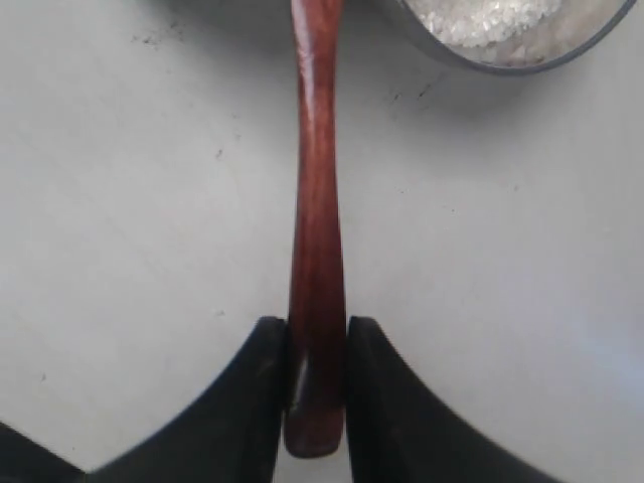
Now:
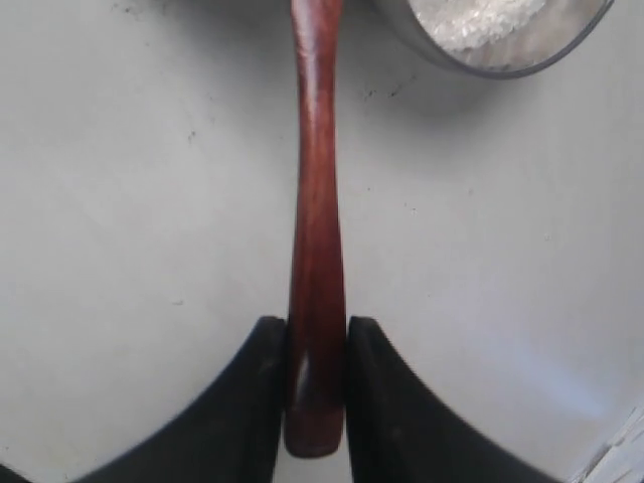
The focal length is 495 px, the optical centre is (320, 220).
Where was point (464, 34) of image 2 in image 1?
[486, 29]
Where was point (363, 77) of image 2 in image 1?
[388, 81]
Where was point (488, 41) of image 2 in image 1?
[515, 33]
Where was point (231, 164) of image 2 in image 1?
[259, 178]
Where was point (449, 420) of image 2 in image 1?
on the gripper
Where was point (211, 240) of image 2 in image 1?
[245, 252]
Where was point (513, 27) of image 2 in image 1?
[542, 14]
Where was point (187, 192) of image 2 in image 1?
[218, 207]
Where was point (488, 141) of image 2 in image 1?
[533, 133]
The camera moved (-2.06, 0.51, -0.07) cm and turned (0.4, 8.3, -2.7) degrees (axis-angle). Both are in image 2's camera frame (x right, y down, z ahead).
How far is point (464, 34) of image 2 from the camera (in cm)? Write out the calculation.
Same point in image 1: (486, 29)
Lens distortion: small
With the camera's turn undone = (486, 29) rotated by (-0.4, -8.3, 2.7) degrees = (417, 46)
Parallax in x = 417 − 464 = -47 px
Pixels from centre = 417 − 320 = 97 px
Depth = (focal length × move right − pixels from centre × move ahead) / parallax = (495 × (-2.06) − 97 × (-0.07)) / (-47) = (-1019.7 − (-6.79)) / (-47) = -1012.91 / (-47) = 21.6 cm
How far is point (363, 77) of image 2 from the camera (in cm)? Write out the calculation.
Same point in image 1: (388, 81)
Lens distortion: small
With the camera's turn undone = (388, 81) rotated by (-0.4, -8.3, 2.7) degrees = (322, 88)
Parallax in x = 322 − 363 = -41 px
Pixels from centre = 322 − 320 = 2 px
Depth = (focal length × move right − pixels from centre × move ahead) / parallax = (495 × (-2.06) − 2 × (-0.07)) / (-41) = (-1019.7 − (-0.14)) / (-41) = -1019.56 / (-41) = 24.9 cm
